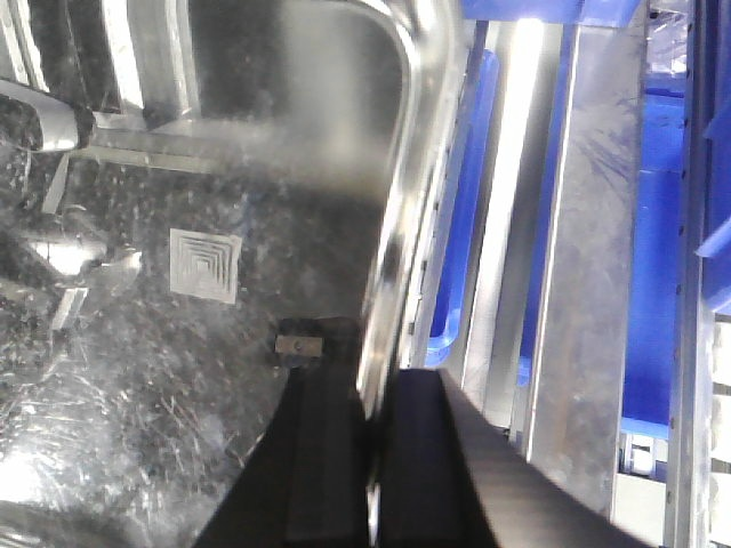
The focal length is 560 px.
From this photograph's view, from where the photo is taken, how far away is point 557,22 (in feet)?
1.06

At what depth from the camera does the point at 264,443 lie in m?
0.09

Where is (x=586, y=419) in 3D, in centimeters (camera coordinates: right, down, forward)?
(9.8, 7.3, 24.9)

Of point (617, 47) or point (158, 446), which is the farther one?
point (617, 47)

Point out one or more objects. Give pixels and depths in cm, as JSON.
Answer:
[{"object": "silver tray", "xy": [173, 377], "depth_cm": 23.4}, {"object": "steel rail", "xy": [581, 251], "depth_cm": 26.7}]

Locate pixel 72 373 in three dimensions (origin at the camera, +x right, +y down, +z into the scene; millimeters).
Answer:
(-129, 53, 252)

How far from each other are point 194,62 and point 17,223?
13.2 centimetres

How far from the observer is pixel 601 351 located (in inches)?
10.06

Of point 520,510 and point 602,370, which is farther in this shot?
point 602,370

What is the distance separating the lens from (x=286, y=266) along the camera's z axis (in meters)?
0.23

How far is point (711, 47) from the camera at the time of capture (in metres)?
0.31

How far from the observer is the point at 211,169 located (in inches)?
9.27

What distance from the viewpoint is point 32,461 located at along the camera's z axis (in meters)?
0.27

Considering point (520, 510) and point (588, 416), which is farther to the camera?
point (588, 416)

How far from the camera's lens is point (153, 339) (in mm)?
234

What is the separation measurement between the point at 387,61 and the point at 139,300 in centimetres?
13.8

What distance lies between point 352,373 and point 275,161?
0.439 feet

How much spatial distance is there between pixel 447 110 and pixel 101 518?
0.747 ft
